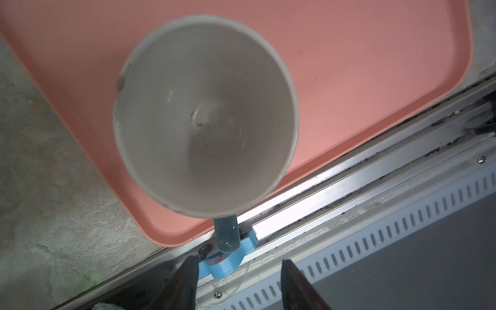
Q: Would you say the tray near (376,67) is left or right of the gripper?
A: Right.
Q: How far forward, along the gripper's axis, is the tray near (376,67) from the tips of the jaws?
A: Approx. 13.7cm.
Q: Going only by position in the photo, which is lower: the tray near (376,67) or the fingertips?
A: The fingertips.
